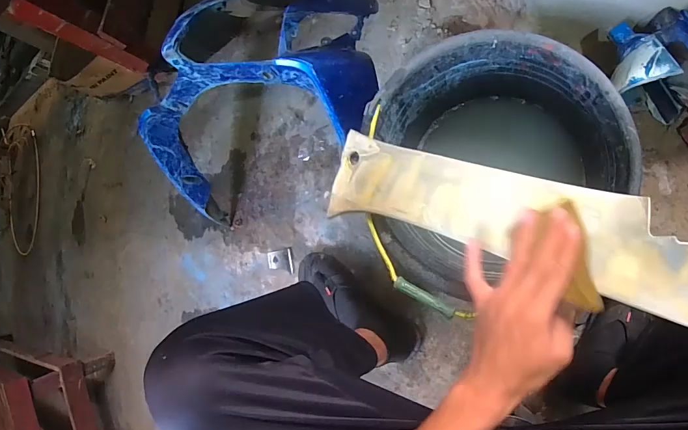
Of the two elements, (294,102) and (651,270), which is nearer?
(651,270)

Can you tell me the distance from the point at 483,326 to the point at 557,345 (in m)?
0.069

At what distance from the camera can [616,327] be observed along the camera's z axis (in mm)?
526

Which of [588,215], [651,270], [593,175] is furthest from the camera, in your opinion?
[593,175]

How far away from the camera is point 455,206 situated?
378mm

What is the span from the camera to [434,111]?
0.561m

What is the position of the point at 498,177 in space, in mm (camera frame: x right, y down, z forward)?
(144, -38, 360)

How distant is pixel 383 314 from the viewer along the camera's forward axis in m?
0.710

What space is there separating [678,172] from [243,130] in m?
0.886

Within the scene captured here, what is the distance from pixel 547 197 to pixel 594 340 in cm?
39.7

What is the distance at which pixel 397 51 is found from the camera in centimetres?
74.9

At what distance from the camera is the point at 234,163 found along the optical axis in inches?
34.43

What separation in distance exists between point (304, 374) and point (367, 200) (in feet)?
0.661

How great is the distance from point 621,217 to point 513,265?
4.05 inches

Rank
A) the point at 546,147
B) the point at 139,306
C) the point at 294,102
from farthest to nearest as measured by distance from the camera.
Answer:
the point at 139,306 → the point at 294,102 → the point at 546,147

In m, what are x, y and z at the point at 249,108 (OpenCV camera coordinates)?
(-0.223, -0.240, 0.871)

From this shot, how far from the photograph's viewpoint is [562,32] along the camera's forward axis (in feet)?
1.822

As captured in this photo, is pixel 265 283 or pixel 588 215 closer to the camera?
pixel 588 215

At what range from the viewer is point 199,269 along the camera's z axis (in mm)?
889

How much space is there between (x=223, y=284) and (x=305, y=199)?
0.273 meters

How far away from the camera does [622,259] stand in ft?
0.862

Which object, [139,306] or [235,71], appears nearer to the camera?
[235,71]

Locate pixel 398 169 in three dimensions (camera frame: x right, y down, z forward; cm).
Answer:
(5.7, -4.8, 42.2)
